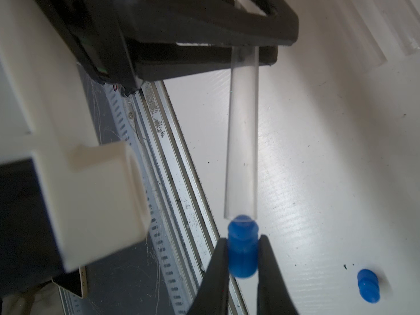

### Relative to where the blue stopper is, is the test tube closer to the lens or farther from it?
farther

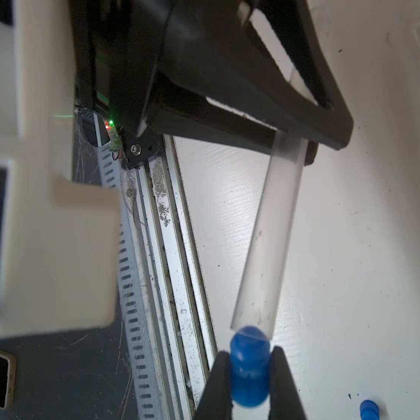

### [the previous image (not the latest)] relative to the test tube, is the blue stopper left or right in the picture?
left

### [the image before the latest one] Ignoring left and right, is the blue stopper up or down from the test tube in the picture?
down

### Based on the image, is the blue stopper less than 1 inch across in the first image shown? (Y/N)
Y

